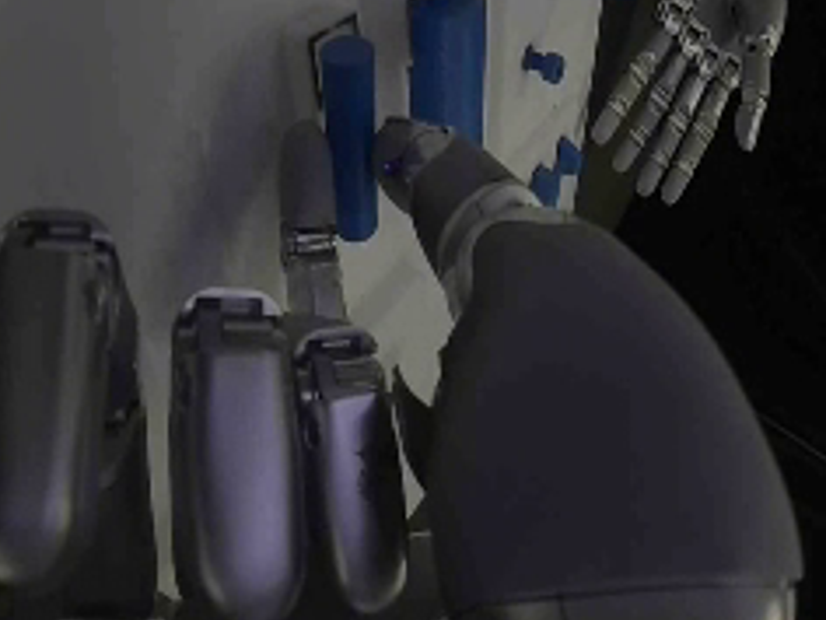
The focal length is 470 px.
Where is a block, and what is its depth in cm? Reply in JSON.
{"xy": [439, 33], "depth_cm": 15.1}
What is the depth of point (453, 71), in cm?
15.9
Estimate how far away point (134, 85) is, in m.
0.107
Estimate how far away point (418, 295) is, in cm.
24.4
